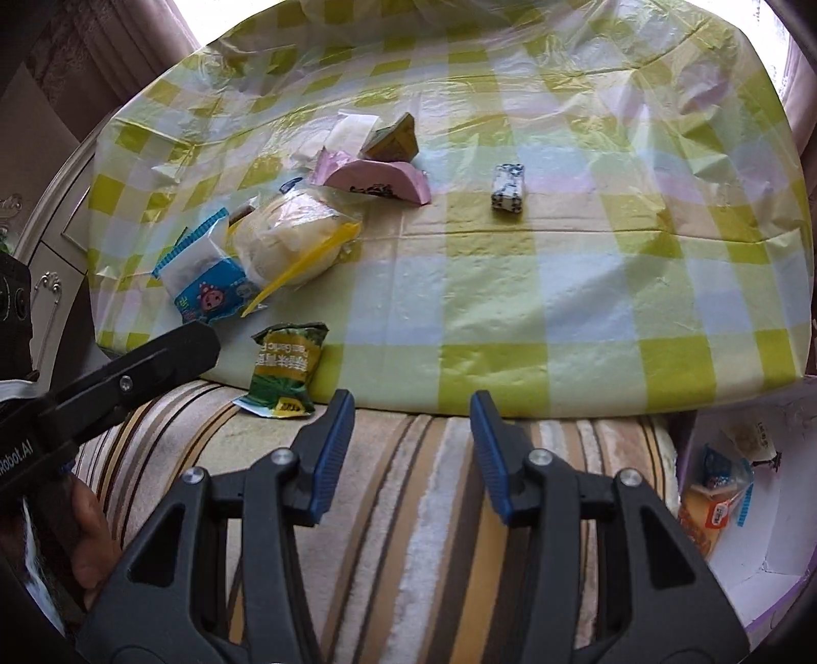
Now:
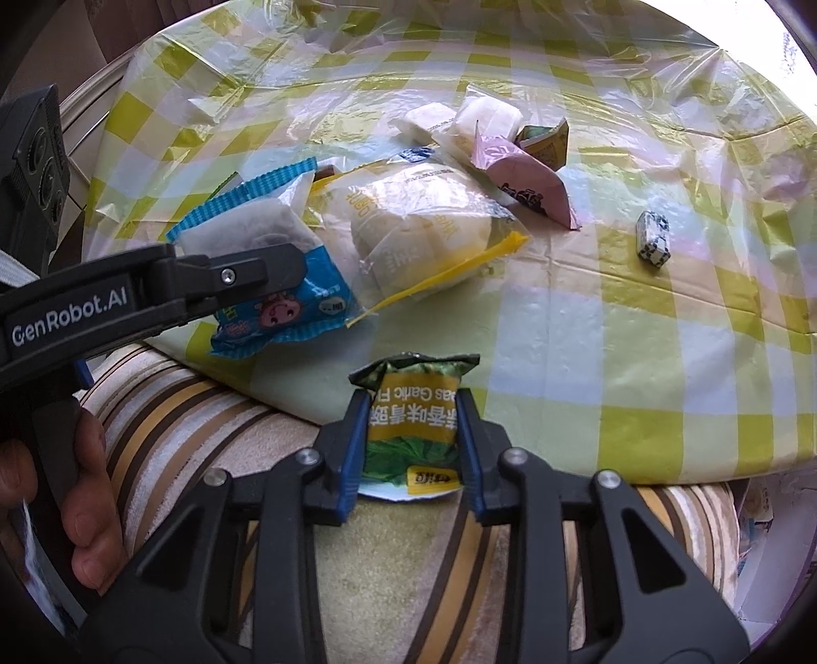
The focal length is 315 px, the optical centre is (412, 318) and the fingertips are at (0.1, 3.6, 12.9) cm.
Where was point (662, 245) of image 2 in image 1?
[511, 191]
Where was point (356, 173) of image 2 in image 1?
[260, 208]
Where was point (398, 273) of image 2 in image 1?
[265, 275]
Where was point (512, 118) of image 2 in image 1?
[369, 128]
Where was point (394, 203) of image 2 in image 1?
[263, 228]
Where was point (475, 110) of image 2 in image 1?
[337, 131]
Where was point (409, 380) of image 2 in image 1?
[277, 339]
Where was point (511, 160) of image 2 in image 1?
[344, 169]
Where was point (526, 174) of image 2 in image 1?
[363, 175]
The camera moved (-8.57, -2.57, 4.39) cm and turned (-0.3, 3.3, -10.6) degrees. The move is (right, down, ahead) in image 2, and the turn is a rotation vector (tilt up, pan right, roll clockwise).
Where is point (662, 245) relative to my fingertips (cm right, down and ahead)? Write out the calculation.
In image 1: (511, 191)
Lens distortion: too large to triangulate
Depth by eye ≈ 14.2 cm
Right of the camera ≈ 15.2 cm
Down from the camera ≈ -4.4 cm
Offset = (right, down, depth) − fingertips = (15.2, -4.4, 14.2) − (0.1, 3.6, 12.9) = (15.1, -8.0, 1.3) cm
Between the fingers? no
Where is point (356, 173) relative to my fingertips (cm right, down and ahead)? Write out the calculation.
In image 1: (260, 208)
Lens distortion: too large to triangulate
Depth by eye ≈ 16.1 cm
Right of the camera ≈ -3.2 cm
Down from the camera ≈ -8.1 cm
Offset = (right, down, depth) − fingertips = (-3.2, -8.1, 16.1) − (0.1, 3.6, 12.9) = (-3.3, -11.7, 3.2) cm
Between the fingers? no
